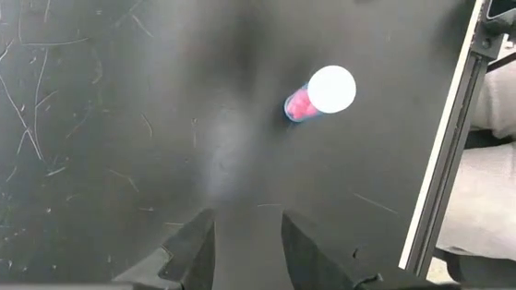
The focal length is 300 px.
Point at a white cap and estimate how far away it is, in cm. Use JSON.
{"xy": [332, 83], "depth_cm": 17.3}
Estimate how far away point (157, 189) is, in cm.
22.3
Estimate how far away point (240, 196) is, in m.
0.230
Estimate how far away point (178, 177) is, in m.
0.225
